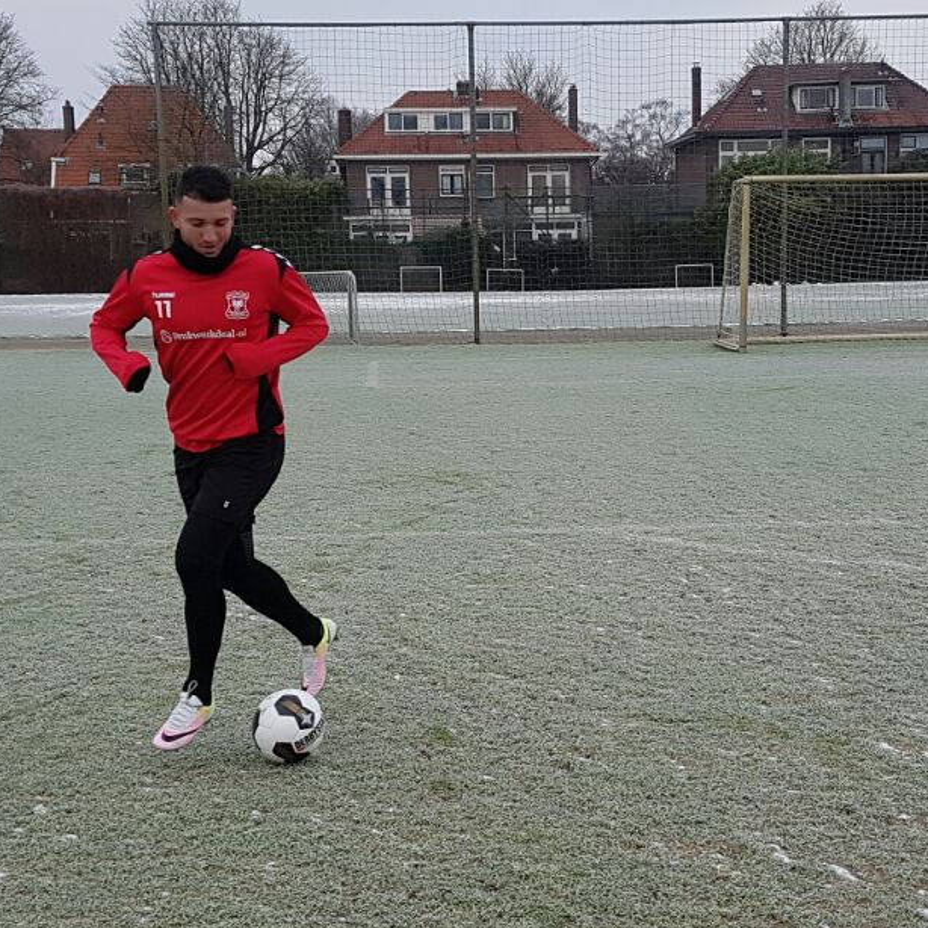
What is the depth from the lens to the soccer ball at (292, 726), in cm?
464.5
